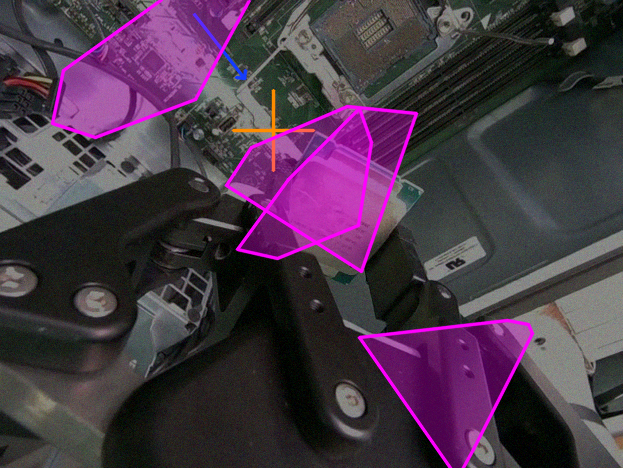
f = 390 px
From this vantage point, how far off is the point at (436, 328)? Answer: 0.099 m
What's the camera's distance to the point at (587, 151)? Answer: 0.189 m
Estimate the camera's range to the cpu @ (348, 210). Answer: 0.144 m
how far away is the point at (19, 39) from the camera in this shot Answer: 0.220 m
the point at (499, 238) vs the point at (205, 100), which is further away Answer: The point at (205, 100)
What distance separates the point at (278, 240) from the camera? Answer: 0.104 m
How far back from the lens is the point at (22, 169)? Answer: 0.227 m
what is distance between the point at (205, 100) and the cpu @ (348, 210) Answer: 0.165 m
